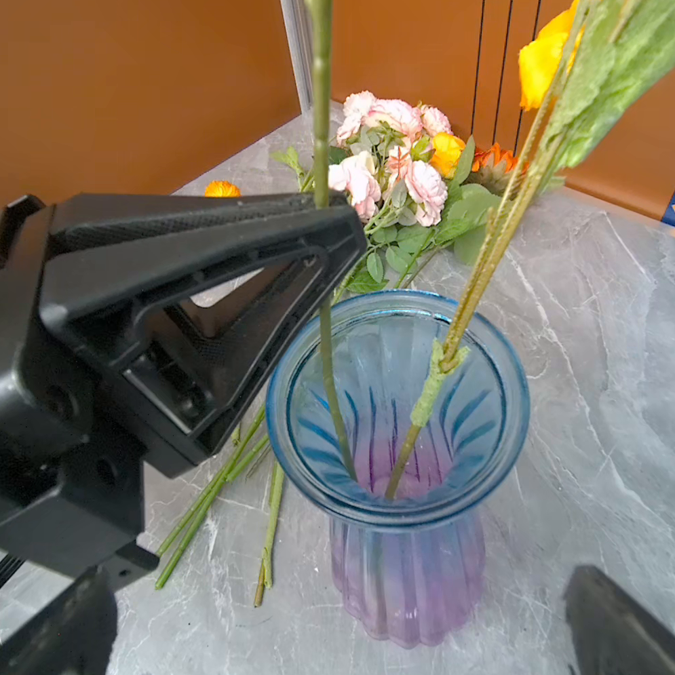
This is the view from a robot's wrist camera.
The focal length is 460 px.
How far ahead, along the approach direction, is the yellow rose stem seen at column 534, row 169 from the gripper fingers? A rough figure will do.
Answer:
About 0.10 meters.
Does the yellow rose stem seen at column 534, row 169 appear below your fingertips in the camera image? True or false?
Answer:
False.
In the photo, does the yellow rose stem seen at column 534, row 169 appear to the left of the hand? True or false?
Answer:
False.
